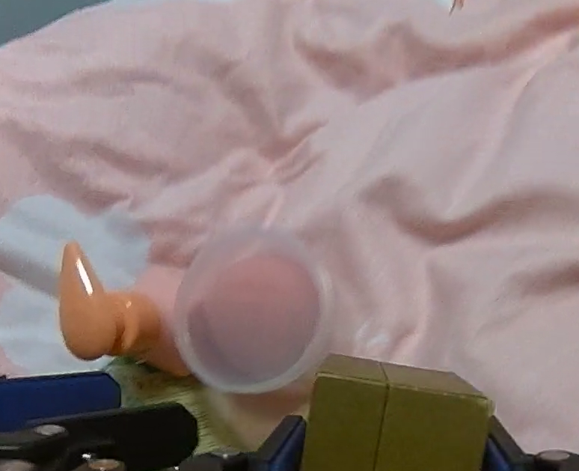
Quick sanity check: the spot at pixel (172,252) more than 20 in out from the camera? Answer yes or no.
no
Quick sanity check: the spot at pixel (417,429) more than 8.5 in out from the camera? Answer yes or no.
no
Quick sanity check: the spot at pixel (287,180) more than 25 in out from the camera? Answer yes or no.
no
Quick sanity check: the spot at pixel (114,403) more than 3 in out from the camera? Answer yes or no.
yes
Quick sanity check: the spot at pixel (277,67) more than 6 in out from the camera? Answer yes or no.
yes
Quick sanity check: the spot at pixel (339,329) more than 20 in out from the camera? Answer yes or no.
no
